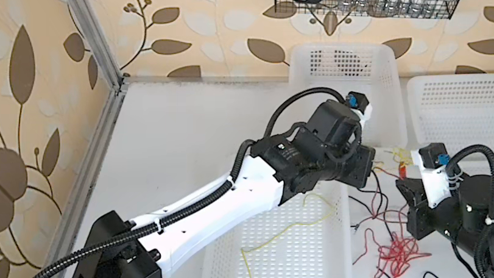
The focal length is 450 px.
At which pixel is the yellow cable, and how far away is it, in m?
(321, 219), 0.949 m
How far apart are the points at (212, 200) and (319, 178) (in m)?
0.167
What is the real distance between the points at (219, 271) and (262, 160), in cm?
36.9
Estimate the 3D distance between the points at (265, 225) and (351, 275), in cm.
24.1
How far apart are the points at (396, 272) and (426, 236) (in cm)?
22.7
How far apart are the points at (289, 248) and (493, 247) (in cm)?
46.1
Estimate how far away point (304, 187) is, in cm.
59.1
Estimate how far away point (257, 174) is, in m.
0.547
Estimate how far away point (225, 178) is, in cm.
53.7
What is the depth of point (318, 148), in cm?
61.0
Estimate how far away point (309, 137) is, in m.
0.618
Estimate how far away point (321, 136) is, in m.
0.609
